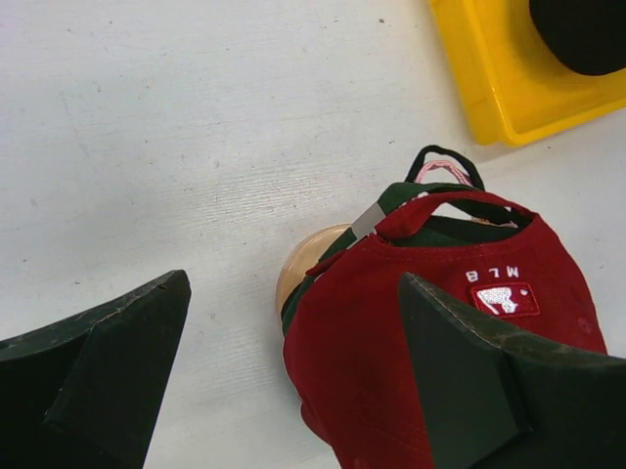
**Compute the lateral displacement of the red cap at (346,352) from the center of the fingertips.**
right by 1.0 in

**Report the depth value at the red cap at (346,352).**
approx. 7.2 in

